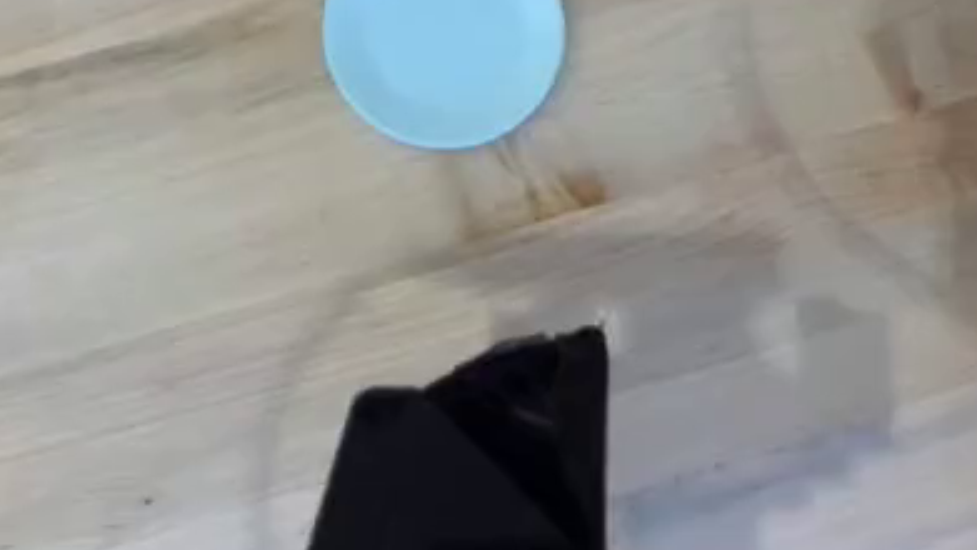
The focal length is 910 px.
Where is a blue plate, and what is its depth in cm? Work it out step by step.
Location: (443, 31)
Endpoints: (323, 30), (565, 30)
Size in the image = 565 − 323 = 242 px
True size ≈ 11.6 cm
Distance = focal length × true size ÷ size in the image = 910 × 11.6 ÷ 242 = 43.6 cm
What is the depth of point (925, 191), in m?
0.454
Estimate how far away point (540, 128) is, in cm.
44.5
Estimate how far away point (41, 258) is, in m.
0.430
